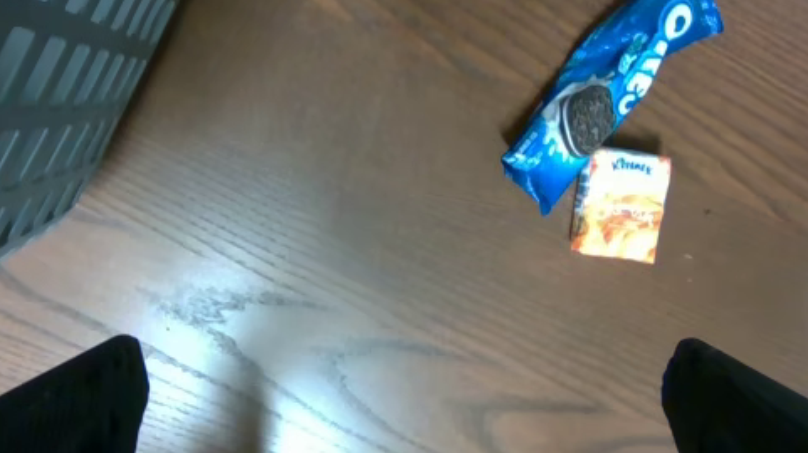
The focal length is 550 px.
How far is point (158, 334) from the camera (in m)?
0.361
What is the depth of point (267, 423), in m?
0.375
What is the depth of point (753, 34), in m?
0.391
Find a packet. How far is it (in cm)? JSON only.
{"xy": [669, 17], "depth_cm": 33.8}
